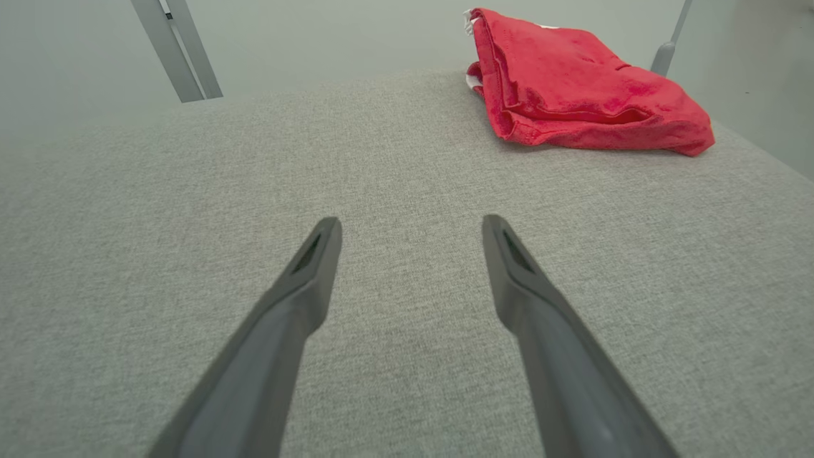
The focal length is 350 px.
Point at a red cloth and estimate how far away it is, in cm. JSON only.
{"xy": [568, 98], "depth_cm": 24.6}
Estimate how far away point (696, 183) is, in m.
0.221
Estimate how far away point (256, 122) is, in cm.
30.6
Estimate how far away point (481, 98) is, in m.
0.317
